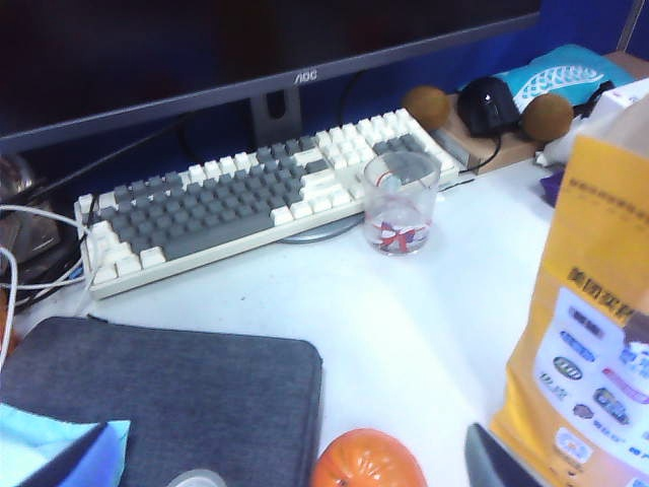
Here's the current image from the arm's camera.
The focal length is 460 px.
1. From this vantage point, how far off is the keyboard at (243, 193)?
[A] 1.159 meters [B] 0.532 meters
[B] 0.532 meters
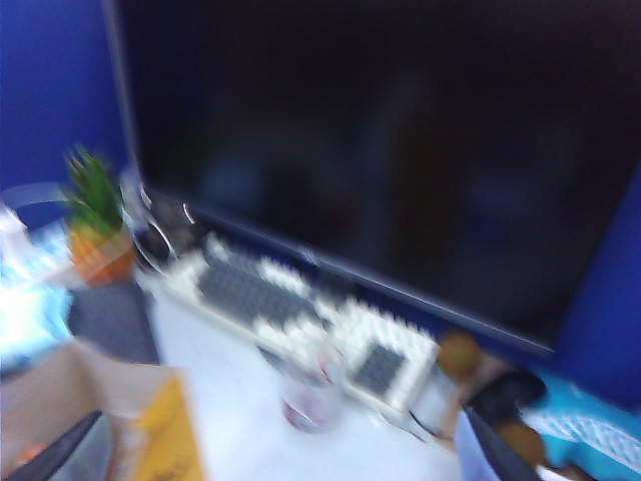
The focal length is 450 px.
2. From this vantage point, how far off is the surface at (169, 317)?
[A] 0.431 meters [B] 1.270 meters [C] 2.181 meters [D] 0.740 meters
[D] 0.740 meters
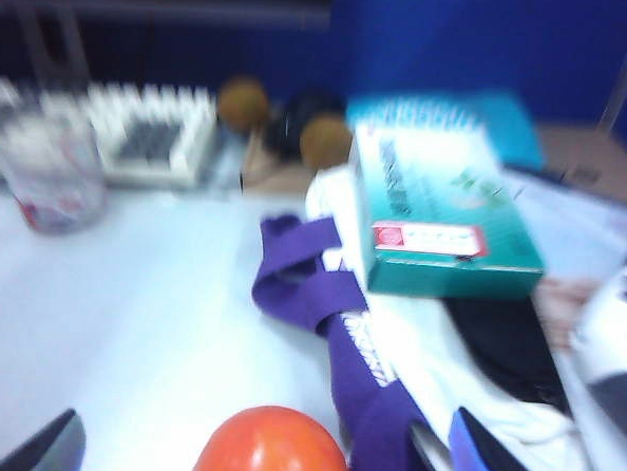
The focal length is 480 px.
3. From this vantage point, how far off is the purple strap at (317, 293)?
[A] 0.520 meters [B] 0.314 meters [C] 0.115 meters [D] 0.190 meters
[B] 0.314 meters
